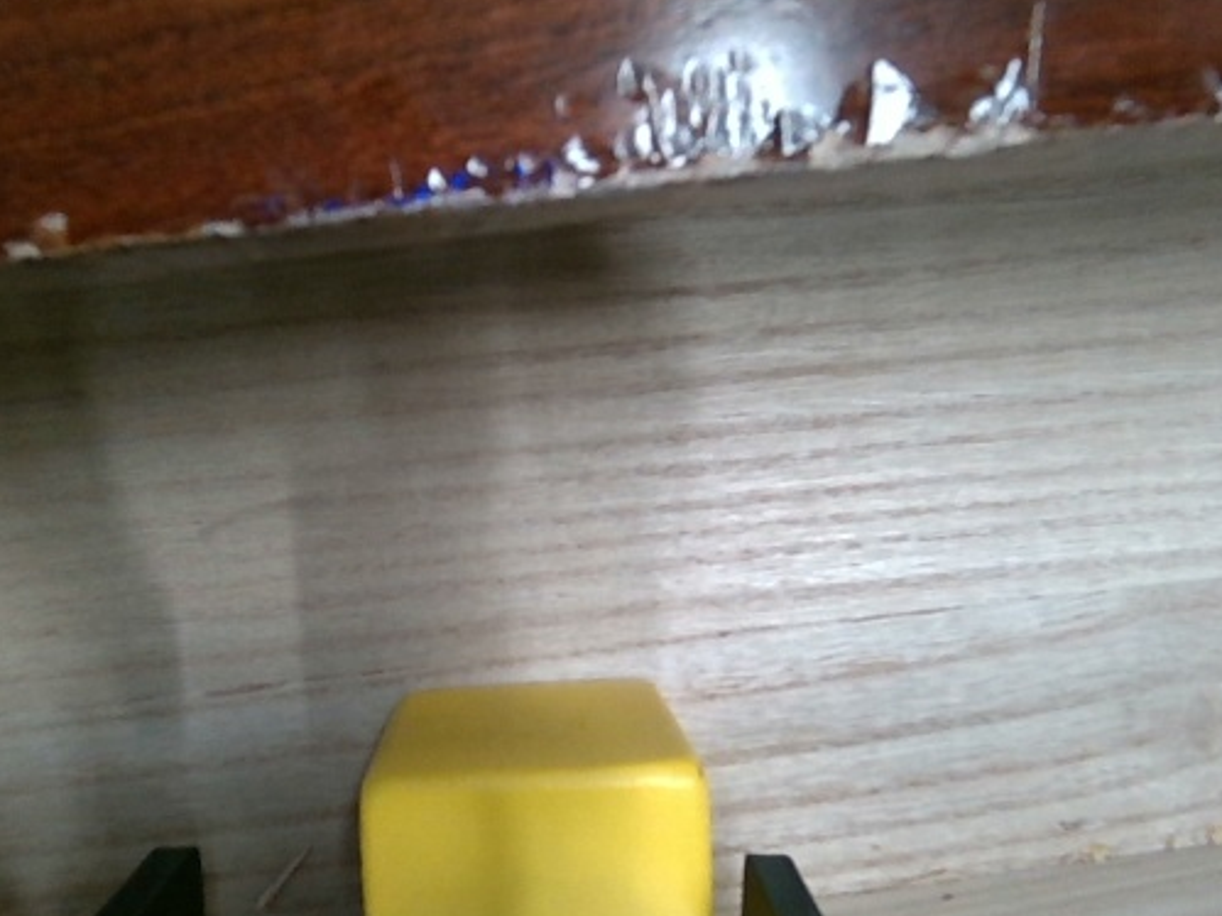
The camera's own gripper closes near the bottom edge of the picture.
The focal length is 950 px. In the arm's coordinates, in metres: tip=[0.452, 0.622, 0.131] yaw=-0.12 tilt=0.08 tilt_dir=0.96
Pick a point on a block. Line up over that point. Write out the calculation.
Block: pixel (535, 887)
Going straight down, the gripper lands at: (482, 880)
Offset right in the image ≈ 0.009 m
Offset up in the image ≈ 0.010 m
Image right, in the arm's axes = (cos(yaw), sin(yaw)) = (cos(-0.12), sin(-0.12)) = (0.993, -0.120)
Image up, in the arm's axes = (-sin(yaw), cos(yaw)) = (0.120, 0.993)
Move = offset right × image right + offset up × image up = 0.009 × (0.993, -0.120) + 0.010 × (0.120, 0.993) = (0.010, 0.009) m
New position = tip + move = (0.452, 0.622) + (0.010, 0.009) = (0.462, 0.631) m
Distance to move = √(0.010² + 0.009²) = 0.013 m
Already lined up (within 0.02 m)? 0.013 < 0.02, so yes
